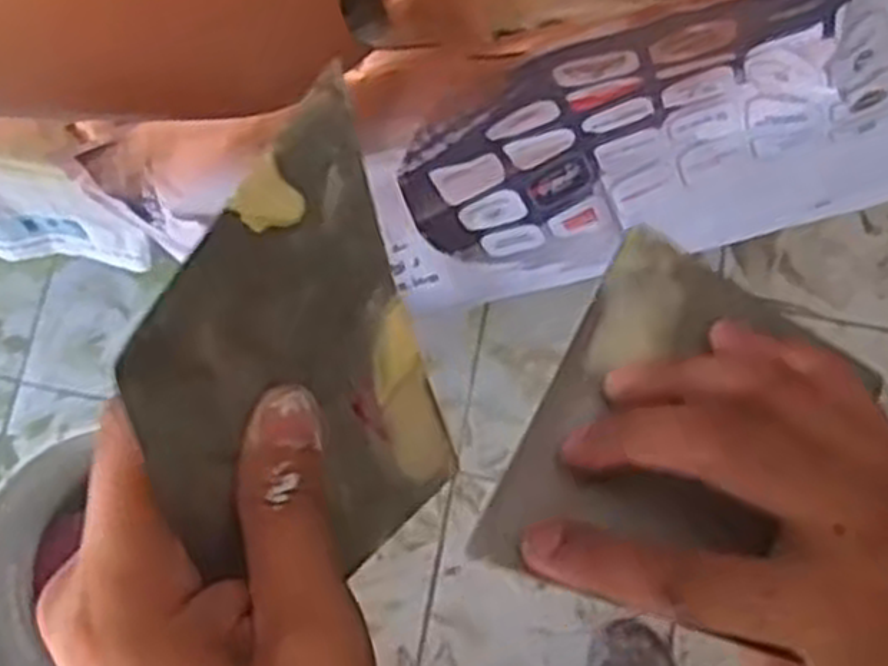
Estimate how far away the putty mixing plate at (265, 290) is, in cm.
27.7
